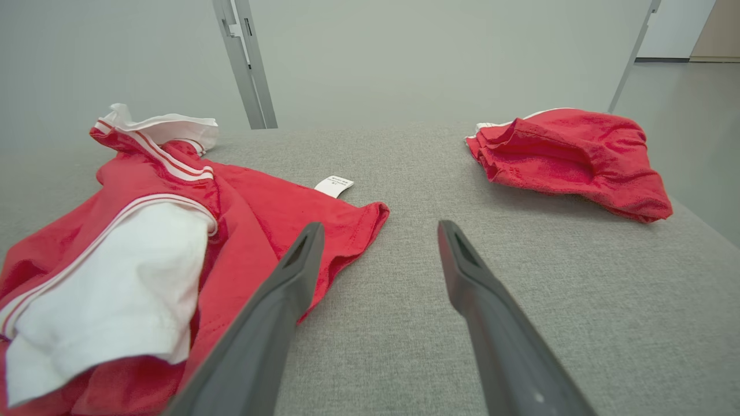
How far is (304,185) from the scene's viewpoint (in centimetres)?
29.5

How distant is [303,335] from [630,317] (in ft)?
0.694

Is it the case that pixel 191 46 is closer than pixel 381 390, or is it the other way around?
pixel 381 390

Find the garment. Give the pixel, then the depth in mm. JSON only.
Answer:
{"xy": [173, 230], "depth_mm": 173}

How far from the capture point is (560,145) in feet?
0.789

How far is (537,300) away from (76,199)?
0.453 meters

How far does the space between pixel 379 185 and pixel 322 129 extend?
0.604 feet

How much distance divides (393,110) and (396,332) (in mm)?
689

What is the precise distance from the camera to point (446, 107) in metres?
0.777

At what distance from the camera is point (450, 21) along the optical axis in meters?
0.657

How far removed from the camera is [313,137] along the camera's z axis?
404 mm

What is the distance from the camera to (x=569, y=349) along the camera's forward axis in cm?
16.6

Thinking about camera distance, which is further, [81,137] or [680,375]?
[81,137]

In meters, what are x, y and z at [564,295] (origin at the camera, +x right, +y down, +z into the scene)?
(0.133, 0.061, 0.192)

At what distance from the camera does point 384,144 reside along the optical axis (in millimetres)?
373

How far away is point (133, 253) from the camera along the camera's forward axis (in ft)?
0.502

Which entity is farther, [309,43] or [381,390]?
[309,43]

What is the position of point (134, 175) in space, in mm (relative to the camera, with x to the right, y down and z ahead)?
(-212, -29, 251)
